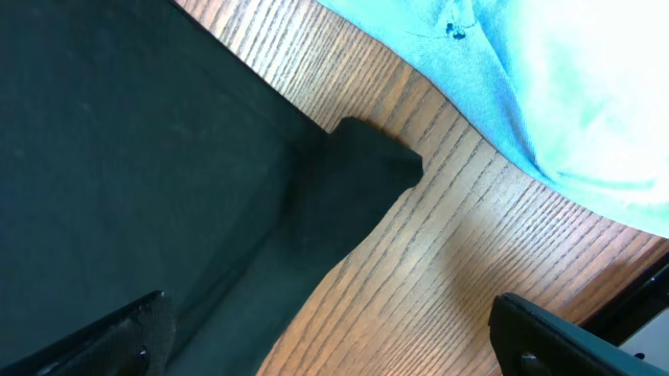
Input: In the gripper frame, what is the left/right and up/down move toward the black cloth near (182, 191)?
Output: left by 3.8 inches; down by 0.9 inches
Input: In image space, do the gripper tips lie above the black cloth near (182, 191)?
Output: no
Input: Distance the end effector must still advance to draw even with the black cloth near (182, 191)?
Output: 4.9 inches
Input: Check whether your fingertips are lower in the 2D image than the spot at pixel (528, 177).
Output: yes
